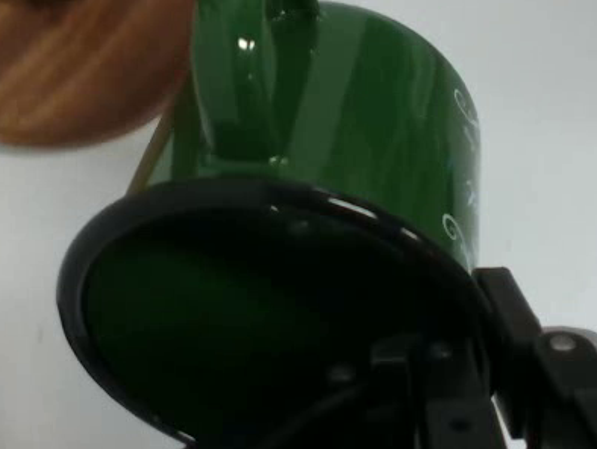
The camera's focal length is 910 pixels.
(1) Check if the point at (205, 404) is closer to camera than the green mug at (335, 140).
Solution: No
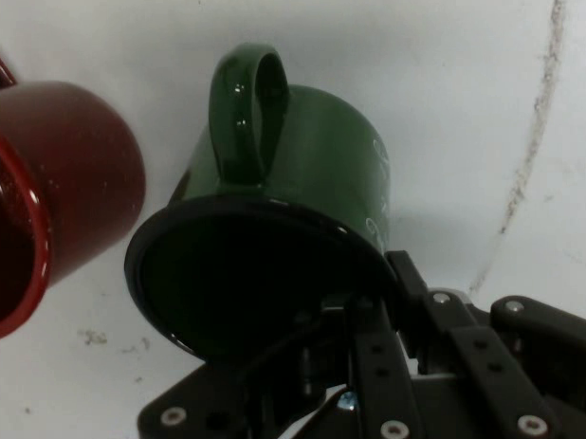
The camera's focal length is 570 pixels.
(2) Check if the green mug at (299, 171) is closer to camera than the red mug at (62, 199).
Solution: Yes
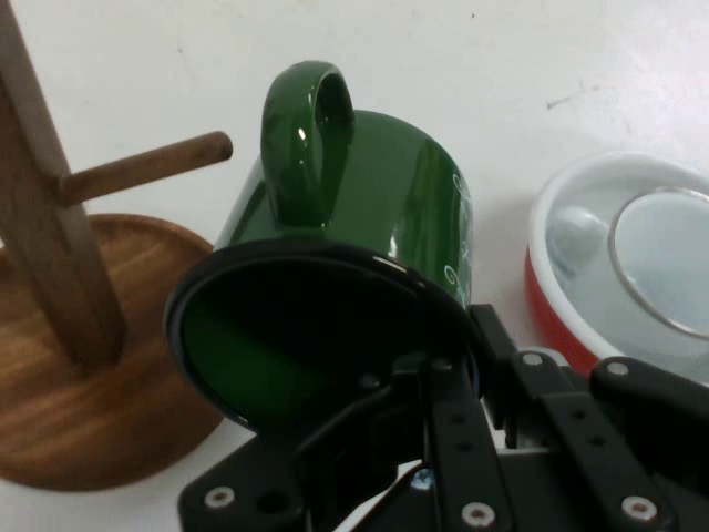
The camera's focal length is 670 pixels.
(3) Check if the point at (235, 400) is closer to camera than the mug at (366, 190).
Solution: No
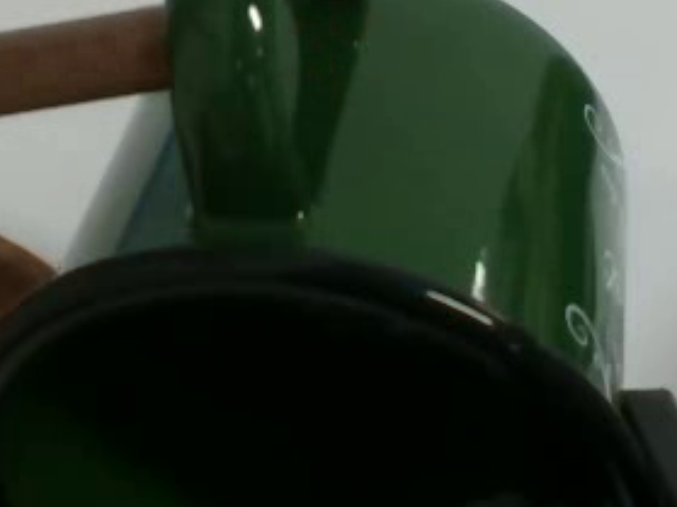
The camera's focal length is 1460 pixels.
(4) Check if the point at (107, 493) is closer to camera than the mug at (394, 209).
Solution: No
